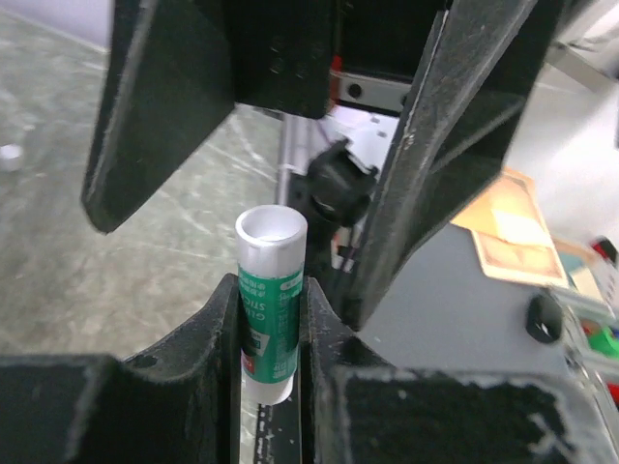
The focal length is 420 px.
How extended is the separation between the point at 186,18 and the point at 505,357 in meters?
0.640

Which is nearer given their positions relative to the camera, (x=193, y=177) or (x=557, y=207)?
(x=193, y=177)

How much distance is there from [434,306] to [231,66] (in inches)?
21.01

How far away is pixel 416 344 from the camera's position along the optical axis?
55.3 centimetres

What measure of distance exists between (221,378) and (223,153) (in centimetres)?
56.6

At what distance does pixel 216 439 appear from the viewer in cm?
6.4

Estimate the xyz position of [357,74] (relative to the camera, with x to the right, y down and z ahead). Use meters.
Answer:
(0.017, -0.055, 0.147)

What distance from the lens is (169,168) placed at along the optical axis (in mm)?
133

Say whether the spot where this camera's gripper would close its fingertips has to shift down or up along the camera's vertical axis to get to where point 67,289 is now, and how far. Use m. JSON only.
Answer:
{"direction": "down", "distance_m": 0.038}

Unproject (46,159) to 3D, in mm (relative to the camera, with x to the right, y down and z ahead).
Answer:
(-305, -85, 470)

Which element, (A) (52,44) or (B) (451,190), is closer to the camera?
(B) (451,190)

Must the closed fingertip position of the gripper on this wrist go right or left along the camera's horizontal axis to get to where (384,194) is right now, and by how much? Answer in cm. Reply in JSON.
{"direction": "right", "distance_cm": 2.7}

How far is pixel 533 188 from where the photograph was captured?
911 millimetres

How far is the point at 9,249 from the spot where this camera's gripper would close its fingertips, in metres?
0.374

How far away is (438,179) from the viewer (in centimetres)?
12.2

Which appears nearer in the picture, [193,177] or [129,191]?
[129,191]

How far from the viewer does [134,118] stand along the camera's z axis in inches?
4.37

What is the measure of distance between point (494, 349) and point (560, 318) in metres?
0.147

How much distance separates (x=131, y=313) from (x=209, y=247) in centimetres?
12.3

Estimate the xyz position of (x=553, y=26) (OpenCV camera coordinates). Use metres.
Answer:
(0.061, -0.051, 0.106)

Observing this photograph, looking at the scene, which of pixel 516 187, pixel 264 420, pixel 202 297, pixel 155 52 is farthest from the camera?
pixel 516 187

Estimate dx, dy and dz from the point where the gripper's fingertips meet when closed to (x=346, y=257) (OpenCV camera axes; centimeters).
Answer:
(6.0, 1.5, 39.8)

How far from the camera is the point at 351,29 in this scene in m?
0.144

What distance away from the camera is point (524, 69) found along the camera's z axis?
11.3 centimetres

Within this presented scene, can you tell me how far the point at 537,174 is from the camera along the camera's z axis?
43.67 inches

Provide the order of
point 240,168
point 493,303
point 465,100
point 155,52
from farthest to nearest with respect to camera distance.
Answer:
point 493,303 → point 240,168 → point 155,52 → point 465,100

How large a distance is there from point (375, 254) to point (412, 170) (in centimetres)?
1.9
